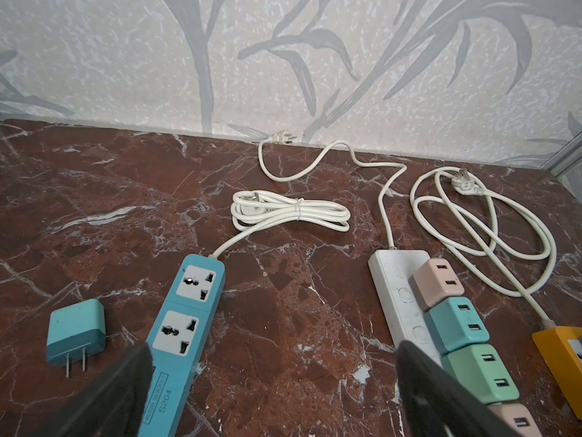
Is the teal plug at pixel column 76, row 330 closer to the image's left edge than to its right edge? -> yes
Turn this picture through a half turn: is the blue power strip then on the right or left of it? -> right
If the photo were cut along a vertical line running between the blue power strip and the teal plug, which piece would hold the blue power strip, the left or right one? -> right
